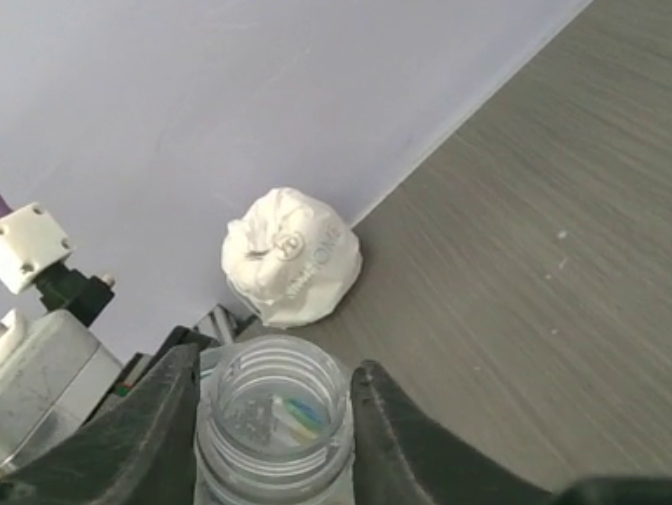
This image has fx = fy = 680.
<question>Is pixel (x=376, y=171) more remote from the camera than pixel (x=107, y=176)? Answer yes or no.</question>
<answer>Yes</answer>
<question>Is pixel (x=39, y=495) more remote from the camera than pixel (x=272, y=201)? Answer yes or no.</question>
<answer>No</answer>
<question>Is pixel (x=422, y=446) more remote from the camera than pixel (x=427, y=51)? Answer yes or no.</question>
<answer>No</answer>
